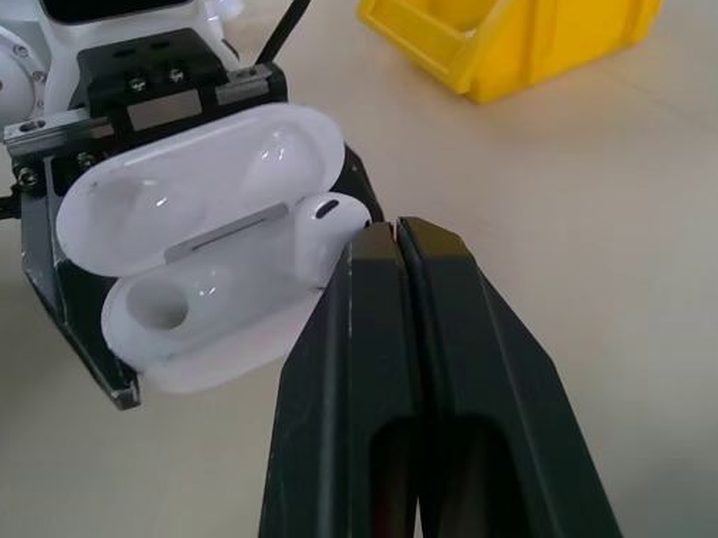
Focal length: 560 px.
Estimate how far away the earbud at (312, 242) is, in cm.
11.5
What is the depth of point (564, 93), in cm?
33.8
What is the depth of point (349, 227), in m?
0.106
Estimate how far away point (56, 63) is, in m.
0.169
